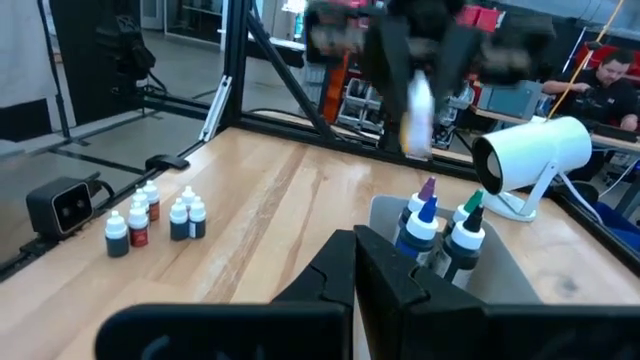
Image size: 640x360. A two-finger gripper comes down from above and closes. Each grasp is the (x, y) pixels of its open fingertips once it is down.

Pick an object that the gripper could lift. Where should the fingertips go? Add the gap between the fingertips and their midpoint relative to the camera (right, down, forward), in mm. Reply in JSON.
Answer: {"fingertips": [[105, 247], [162, 203]], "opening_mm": 90, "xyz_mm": [-200, 45, 349]}

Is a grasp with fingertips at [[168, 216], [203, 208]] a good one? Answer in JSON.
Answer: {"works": true}

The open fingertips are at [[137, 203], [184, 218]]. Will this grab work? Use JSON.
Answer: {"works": false, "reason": "finger_hits_object"}

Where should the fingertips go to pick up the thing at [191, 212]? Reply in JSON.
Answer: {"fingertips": [[163, 214], [220, 227]]}

